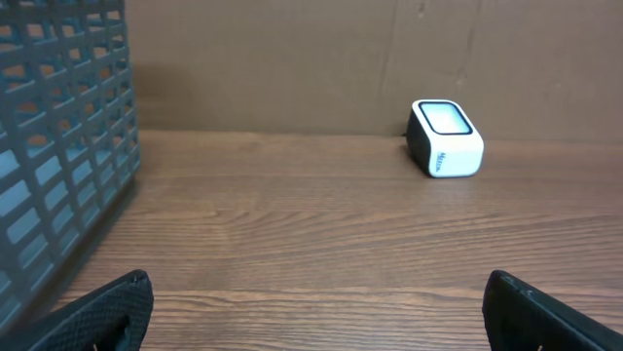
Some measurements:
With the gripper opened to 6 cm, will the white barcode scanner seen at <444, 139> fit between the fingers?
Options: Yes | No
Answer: No
